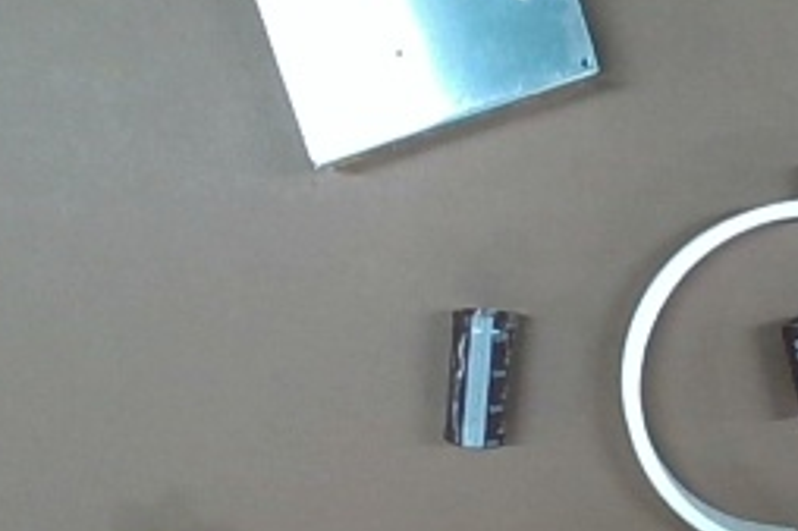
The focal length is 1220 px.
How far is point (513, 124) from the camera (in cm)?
56.0
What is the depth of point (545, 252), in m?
0.569
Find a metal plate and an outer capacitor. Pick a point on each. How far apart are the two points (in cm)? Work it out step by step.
Metal plate: at (419, 1), depth ≈ 51.5 cm
Outer capacitor: at (482, 331), depth ≈ 54.8 cm
Offset in the image plane ≈ 14.0 cm
Depth offset = 54.8 - 51.5 = 3.3 cm
Straight-line distance = √(offset in the image plane² + depth offset²) = √(14.0² + 3.3²) = 14.4 cm
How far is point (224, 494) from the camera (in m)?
0.595
